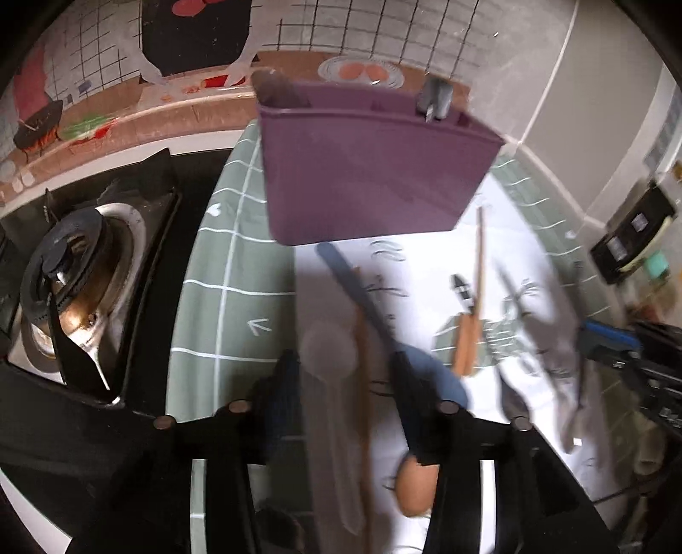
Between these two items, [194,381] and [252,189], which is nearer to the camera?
[194,381]

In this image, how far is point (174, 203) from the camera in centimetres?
19.6

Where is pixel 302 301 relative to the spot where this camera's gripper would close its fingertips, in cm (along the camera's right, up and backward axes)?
(-2.7, 2.6, -4.6)

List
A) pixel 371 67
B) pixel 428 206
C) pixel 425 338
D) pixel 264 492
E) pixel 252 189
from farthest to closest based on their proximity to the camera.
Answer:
pixel 371 67, pixel 252 189, pixel 428 206, pixel 425 338, pixel 264 492

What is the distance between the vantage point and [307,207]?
0.17 meters

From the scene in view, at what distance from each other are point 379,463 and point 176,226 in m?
0.23

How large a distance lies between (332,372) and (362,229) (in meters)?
0.11

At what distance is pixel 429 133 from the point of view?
0.14 meters

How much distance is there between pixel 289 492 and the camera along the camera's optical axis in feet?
0.36

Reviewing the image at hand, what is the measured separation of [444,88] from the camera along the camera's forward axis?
0.552 ft

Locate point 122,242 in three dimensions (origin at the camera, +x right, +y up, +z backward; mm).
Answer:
(-195, 41, -169)

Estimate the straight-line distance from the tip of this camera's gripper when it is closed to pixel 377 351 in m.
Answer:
0.04

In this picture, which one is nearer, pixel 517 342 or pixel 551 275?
pixel 517 342

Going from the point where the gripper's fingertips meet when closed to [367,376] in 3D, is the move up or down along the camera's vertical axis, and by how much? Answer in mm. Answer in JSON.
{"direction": "down", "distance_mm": 20}

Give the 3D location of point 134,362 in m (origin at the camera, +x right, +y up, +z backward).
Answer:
(-0.135, -0.048, -0.125)

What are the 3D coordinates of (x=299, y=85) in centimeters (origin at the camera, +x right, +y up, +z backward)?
(-3.2, 15.4, -15.3)

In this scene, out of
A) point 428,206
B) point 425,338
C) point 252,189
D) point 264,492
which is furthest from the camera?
point 252,189

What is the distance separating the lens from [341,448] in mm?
128

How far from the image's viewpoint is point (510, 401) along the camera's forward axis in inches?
5.99

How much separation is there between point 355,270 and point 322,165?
3.27 inches

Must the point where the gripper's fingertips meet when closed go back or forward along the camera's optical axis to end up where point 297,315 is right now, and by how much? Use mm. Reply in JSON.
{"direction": "forward", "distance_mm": 40}

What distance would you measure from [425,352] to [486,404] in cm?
6.1

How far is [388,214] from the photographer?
7.77 inches

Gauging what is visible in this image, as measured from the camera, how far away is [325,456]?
0.407 feet

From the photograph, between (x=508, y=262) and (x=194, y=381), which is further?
(x=508, y=262)

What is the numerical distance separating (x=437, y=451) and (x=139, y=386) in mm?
165

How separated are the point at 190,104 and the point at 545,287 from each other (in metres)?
0.51
